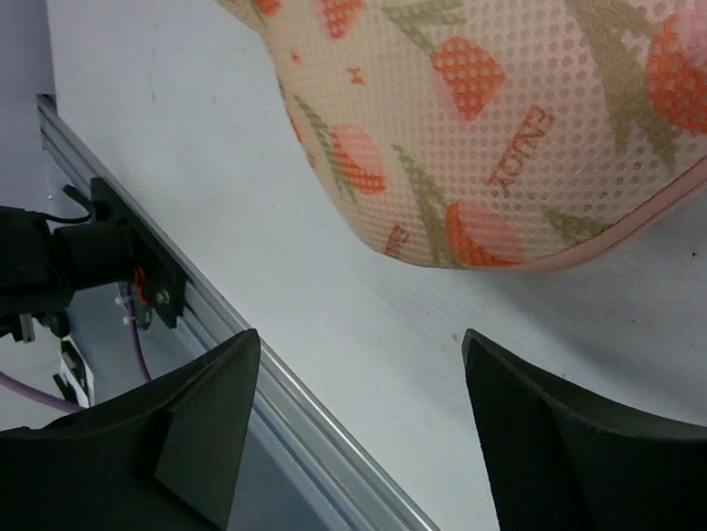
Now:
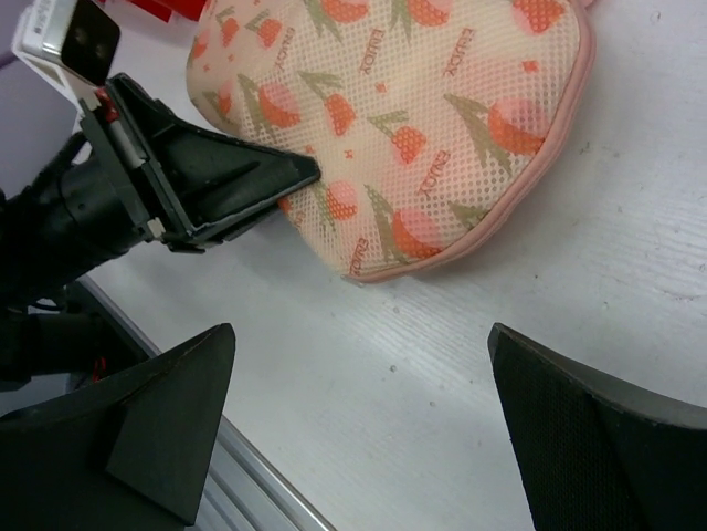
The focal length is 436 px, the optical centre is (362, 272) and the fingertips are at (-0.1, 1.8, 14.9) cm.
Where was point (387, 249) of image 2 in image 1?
[437, 251]
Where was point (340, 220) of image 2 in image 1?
[362, 192]
